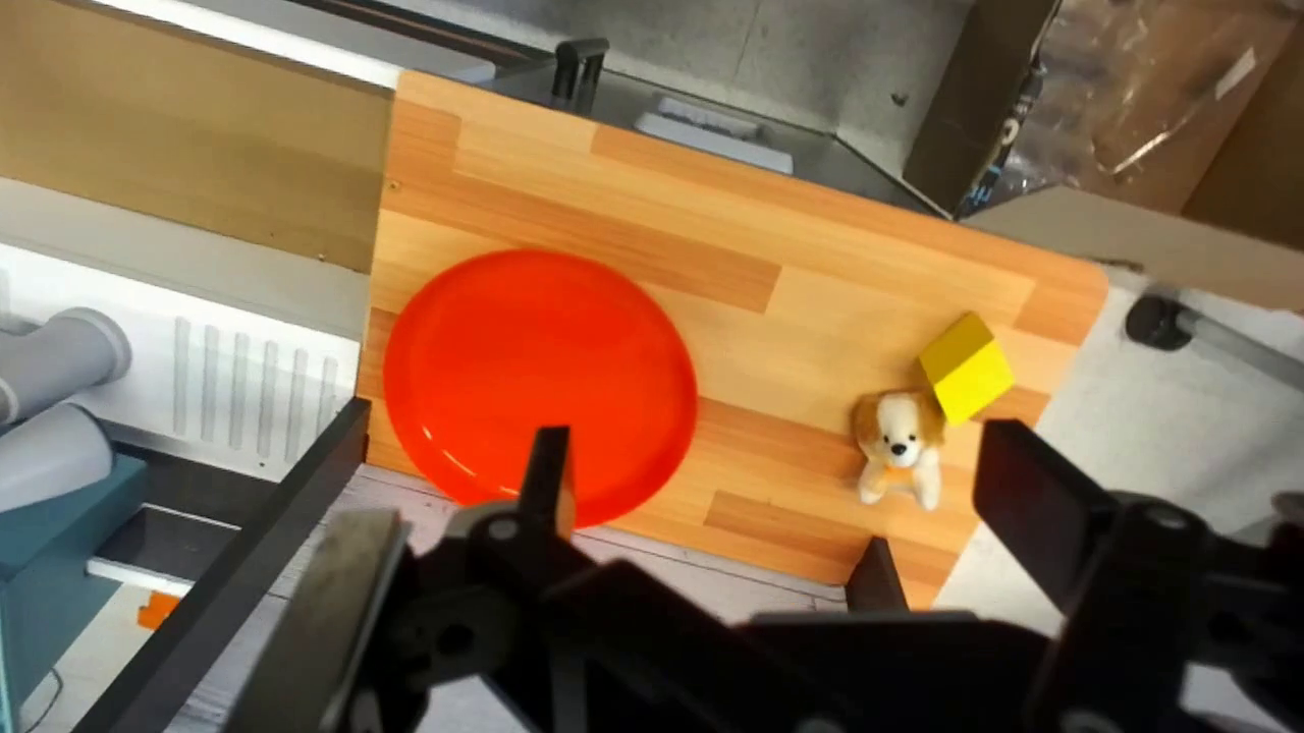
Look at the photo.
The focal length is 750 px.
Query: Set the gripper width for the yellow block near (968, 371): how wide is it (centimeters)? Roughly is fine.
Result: 4 cm
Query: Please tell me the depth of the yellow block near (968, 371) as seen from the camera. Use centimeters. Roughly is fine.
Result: 40 cm
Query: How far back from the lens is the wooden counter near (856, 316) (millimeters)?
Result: 423 mm
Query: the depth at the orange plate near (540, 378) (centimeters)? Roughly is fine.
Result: 45 cm
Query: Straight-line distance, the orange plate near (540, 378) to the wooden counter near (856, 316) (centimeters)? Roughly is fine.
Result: 19 cm
